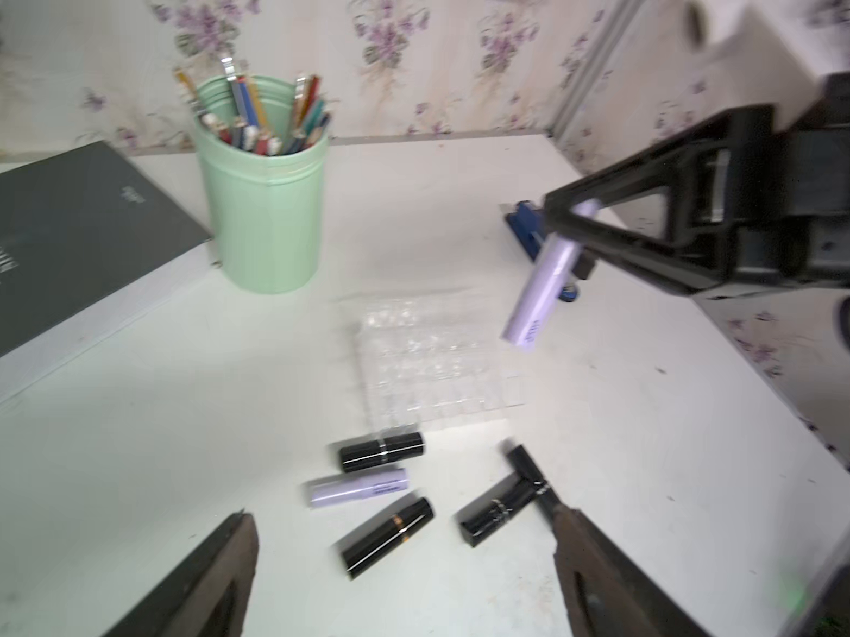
[request] In the approach direction, what's the distance between the fingertips and the grey book?
[reply] Close to 22.9 cm.
[request] In the approach direction, what's the distance between the fingertips and the lilac tube near 379,483?
[reply] Close to 15.3 cm.
[request] Lateral offset, tool tip to the grey book?
[reply] It's 30.7 cm to the left.
[request] Tell me whether the lilac tube near 379,483 is left or right of the end effector.
[reply] Left.
